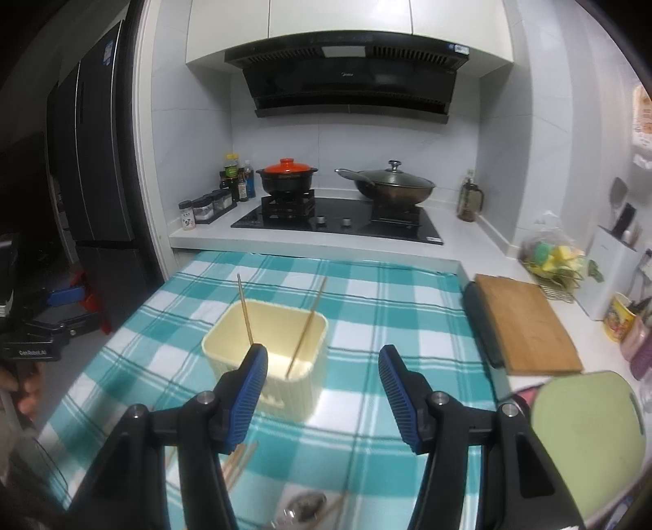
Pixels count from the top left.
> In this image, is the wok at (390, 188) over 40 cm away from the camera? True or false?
True
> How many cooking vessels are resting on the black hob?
There are two cooking vessels on the hob.
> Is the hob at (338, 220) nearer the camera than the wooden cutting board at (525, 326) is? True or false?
False
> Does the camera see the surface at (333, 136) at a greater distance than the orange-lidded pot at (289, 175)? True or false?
True
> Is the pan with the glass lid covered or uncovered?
The pan is covered by its lid.
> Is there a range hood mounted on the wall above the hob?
Yes, there is.
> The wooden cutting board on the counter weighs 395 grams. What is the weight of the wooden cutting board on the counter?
The wooden cutting board weighs 395 grams.
